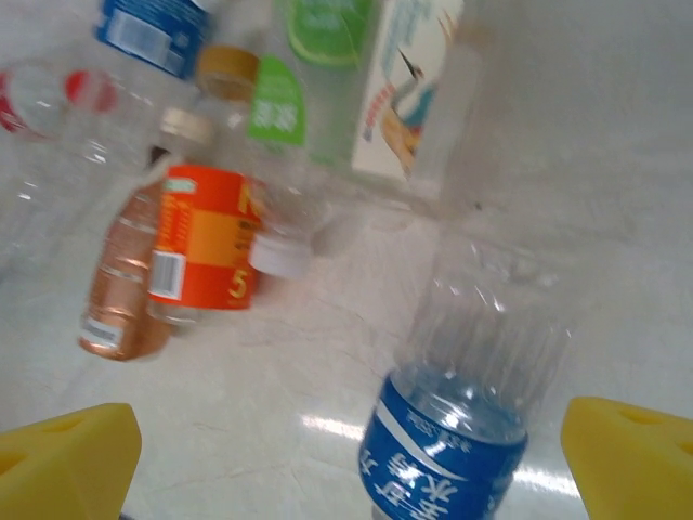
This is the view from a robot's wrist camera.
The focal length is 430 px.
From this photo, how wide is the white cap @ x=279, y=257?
About 2.0 cm.
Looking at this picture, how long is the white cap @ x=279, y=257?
About 3.1 cm.
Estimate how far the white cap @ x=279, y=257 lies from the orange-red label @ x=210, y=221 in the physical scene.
About 4.3 cm.
